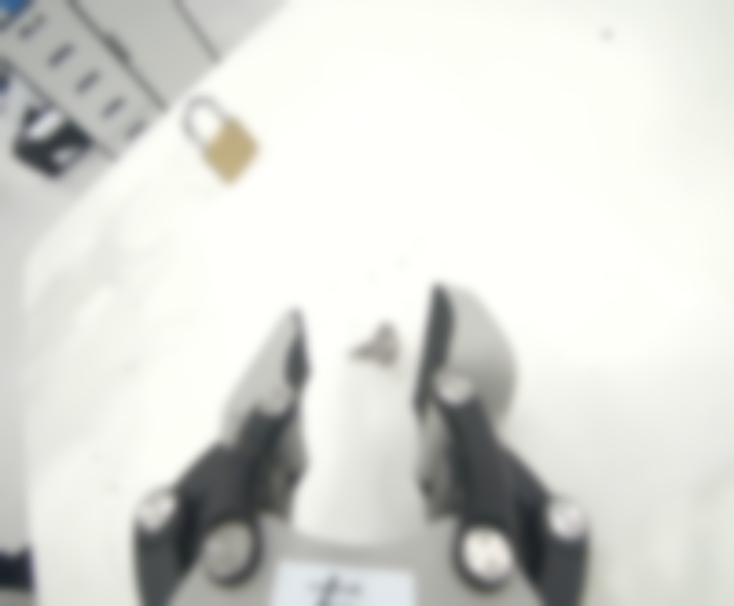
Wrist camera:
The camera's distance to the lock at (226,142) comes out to 11.1 in.
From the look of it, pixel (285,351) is 3.8 in from the camera.
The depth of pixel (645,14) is 7.9 in.
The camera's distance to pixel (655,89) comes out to 6.9 in.
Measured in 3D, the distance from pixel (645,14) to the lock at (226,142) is 11.4 in.
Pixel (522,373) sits 5.5 in from the camera.
